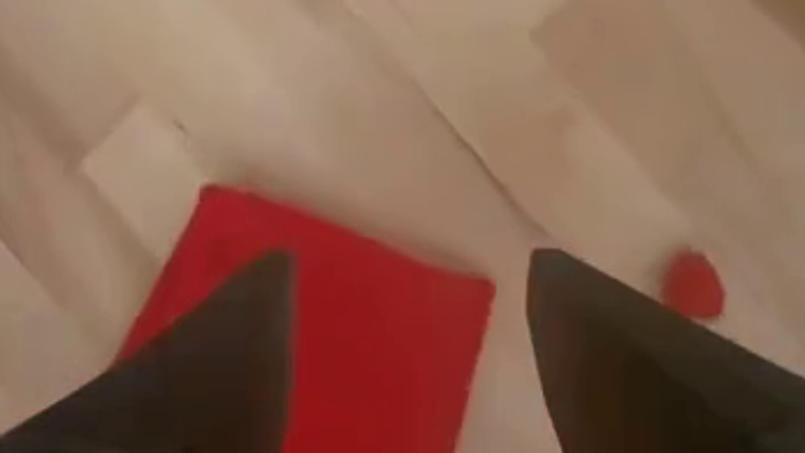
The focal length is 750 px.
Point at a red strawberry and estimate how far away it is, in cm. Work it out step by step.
Position in the image: (694, 286)
Opposite edges: (666, 271), (722, 299)
Apparent size = √((722 − 666)² + (299 − 271)²) = 63 px
Real size ≈ 2.4 cm
Depth = focal length × real size / apparent size = 750 × 2.4 / 63 = 28.6 cm
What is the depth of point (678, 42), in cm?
29.4
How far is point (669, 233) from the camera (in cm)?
30.1
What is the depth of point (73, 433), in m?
0.06
